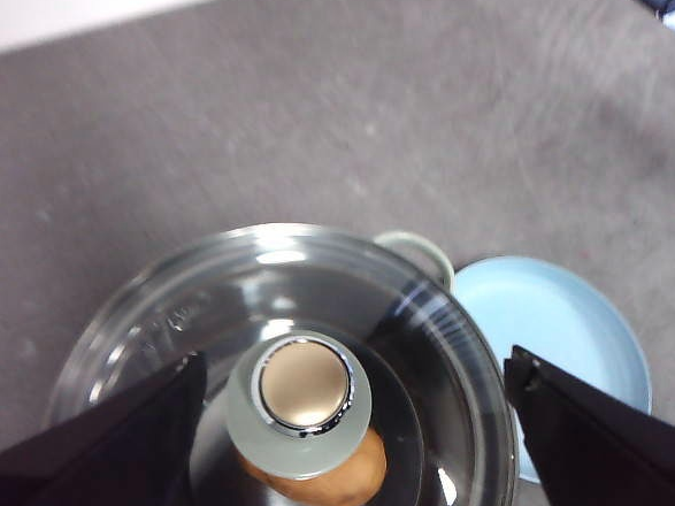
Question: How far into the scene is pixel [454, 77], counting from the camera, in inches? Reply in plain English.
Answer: Pixel [454, 77] has a depth from the camera of 26 inches.

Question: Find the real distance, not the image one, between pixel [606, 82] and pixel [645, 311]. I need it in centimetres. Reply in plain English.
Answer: Pixel [606, 82] and pixel [645, 311] sit about 35 centimetres from each other.

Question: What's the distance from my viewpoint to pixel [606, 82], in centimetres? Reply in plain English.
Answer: Pixel [606, 82] has a depth from the camera of 70 centimetres.

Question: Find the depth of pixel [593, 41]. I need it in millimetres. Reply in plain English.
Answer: From where the picture was taken, pixel [593, 41] is about 747 millimetres away.

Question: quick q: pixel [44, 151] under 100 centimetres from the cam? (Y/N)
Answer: Y.

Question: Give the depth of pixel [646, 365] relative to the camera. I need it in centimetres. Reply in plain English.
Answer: Pixel [646, 365] sits 46 centimetres from the camera.

